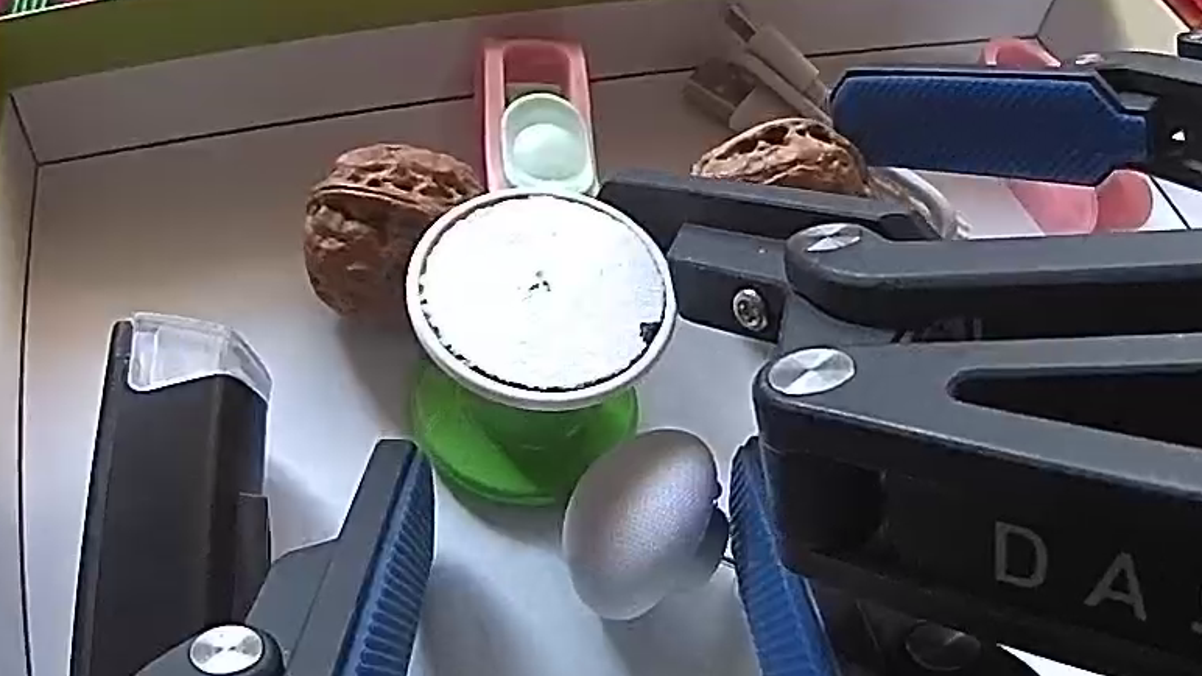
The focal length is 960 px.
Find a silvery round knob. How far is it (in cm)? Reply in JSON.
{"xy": [642, 530], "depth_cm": 10.8}
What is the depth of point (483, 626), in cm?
12.0
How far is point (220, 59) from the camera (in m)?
0.157
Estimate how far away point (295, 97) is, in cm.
16.7
